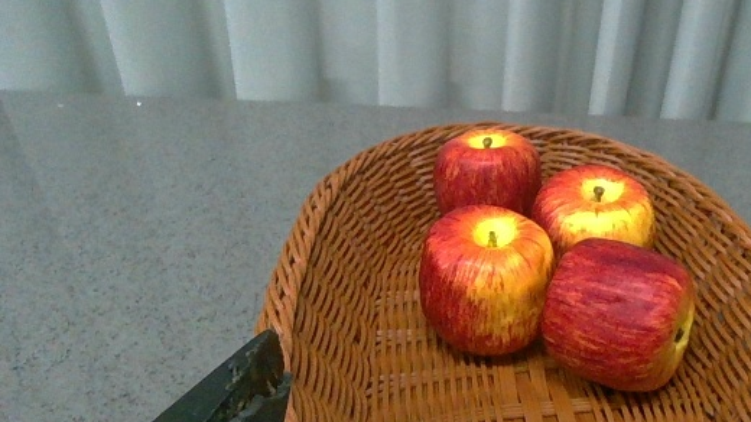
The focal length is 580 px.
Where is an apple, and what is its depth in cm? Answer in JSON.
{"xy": [617, 314], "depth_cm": 24.2}
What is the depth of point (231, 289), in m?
0.36
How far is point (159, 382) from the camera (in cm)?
28.9
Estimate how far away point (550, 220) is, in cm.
31.5
